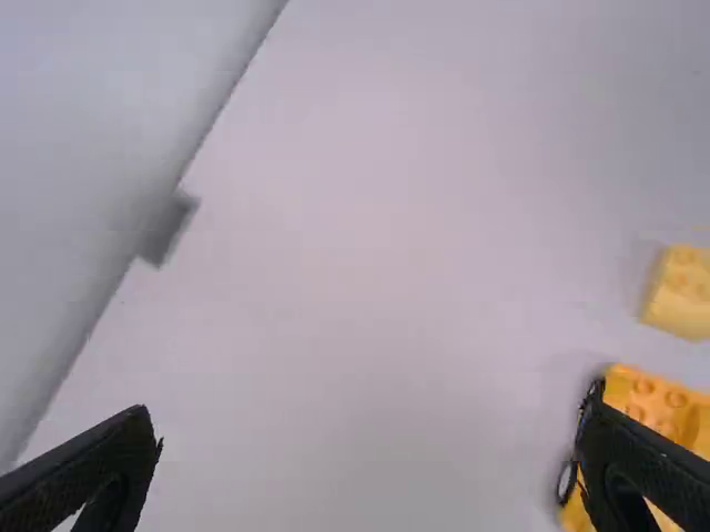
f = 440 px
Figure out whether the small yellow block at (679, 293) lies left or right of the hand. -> right
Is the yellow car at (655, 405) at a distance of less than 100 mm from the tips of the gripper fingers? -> no
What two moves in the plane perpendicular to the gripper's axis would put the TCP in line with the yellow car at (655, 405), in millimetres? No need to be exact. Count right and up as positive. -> [155, -93]
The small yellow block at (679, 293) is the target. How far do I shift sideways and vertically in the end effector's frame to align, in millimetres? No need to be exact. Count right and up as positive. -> [179, -47]
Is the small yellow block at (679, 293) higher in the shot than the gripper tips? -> yes
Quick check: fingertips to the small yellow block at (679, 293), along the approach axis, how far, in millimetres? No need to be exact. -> 144
